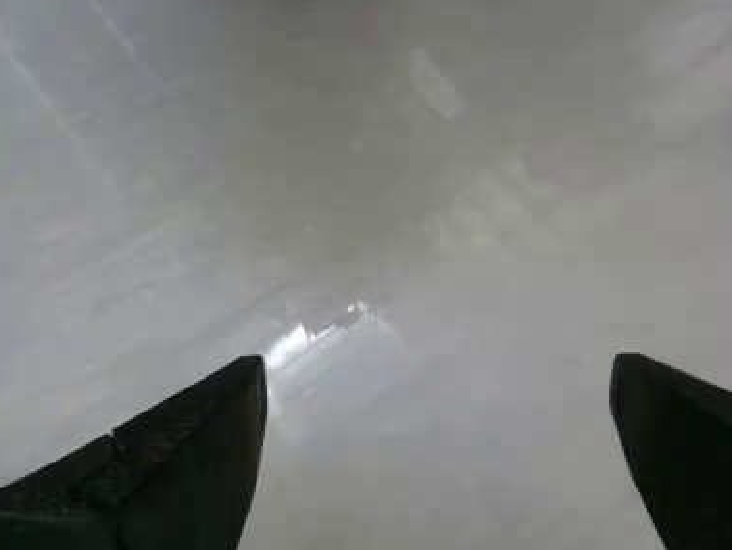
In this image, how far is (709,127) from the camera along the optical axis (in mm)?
267

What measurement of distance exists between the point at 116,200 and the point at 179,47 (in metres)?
0.072

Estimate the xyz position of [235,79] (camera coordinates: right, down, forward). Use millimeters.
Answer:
(-54, -81, 260)

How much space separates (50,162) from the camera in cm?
24.4

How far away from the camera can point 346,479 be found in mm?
221

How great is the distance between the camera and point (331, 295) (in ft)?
0.784

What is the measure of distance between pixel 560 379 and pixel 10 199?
220mm

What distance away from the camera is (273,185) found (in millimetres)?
249

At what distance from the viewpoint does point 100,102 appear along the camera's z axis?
252 mm

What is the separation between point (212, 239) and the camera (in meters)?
0.241

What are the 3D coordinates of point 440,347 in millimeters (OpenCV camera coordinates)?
(29, 27, 236)

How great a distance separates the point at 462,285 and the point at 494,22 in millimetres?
123

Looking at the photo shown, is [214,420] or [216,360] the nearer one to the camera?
[214,420]

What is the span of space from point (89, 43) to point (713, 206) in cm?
27.0

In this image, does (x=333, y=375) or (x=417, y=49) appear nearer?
(x=333, y=375)

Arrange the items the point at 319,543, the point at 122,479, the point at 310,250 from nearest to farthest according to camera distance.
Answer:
the point at 122,479 < the point at 319,543 < the point at 310,250

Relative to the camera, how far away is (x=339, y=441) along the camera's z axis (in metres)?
0.224

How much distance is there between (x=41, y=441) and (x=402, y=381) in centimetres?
12.8

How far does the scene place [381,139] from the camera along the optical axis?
0.845 ft

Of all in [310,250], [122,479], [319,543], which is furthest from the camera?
[310,250]

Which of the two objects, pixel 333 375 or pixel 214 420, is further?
pixel 333 375

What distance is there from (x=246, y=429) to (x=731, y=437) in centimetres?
6.6

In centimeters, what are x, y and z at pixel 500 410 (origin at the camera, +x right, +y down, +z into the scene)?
(5.0, 5.1, 23.1)
